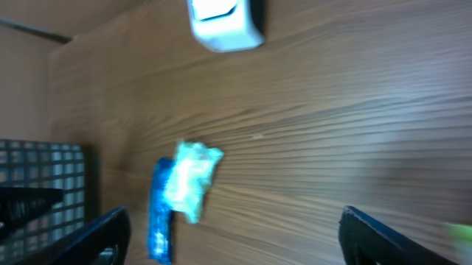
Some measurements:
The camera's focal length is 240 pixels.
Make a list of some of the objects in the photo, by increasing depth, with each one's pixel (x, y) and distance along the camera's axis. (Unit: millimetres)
black plastic part: [18, 206]; 280 mm
white plastic container: [220, 26]; 317 mm
light blue plastic wrapper: [190, 177]; 378 mm
blue packet: [159, 242]; 435 mm
gray plastic basket: [66, 167]; 534 mm

